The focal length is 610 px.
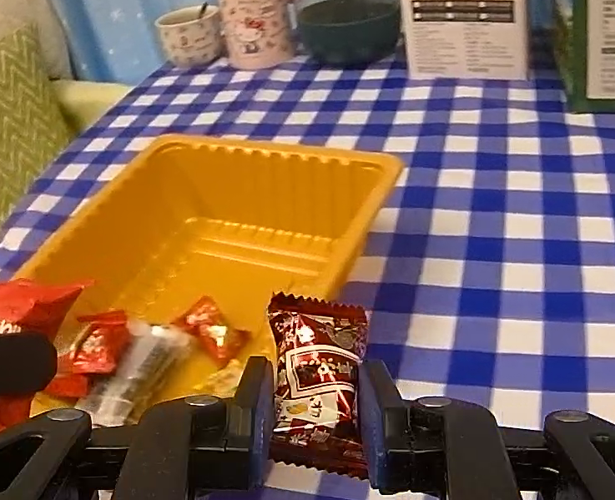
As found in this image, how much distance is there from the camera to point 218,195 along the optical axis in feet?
1.663

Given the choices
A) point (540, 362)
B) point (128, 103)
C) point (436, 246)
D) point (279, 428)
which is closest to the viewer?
point (279, 428)

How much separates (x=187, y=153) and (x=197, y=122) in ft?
0.603

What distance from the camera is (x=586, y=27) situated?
0.506 meters

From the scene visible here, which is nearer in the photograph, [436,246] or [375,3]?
[436,246]

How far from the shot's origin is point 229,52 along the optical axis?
795 millimetres

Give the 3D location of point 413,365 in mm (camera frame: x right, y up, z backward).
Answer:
(64, -70, -372)

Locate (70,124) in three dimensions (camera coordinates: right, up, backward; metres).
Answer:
(-0.557, 0.290, -1.376)

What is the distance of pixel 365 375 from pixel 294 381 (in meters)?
0.018

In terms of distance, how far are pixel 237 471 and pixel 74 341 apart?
12.97 inches

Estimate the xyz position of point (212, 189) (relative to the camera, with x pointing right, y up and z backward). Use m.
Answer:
(-0.078, 0.049, -0.508)

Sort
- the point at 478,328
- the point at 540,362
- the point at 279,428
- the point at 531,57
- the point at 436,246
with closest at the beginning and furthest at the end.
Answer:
the point at 279,428 → the point at 540,362 → the point at 478,328 → the point at 436,246 → the point at 531,57

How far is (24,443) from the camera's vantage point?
3.22 inches

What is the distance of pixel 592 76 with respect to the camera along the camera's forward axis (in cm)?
53.4

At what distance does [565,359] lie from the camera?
0.351 meters

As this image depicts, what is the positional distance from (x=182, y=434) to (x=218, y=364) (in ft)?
1.025

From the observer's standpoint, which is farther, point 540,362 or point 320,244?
point 320,244

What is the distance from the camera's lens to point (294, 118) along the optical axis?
2.106ft

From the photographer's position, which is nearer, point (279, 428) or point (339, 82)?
point (279, 428)

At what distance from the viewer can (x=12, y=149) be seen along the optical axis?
48.49 inches

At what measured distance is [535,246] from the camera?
0.432 metres

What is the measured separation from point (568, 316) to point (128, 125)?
52.9cm

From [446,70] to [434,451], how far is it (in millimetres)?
627
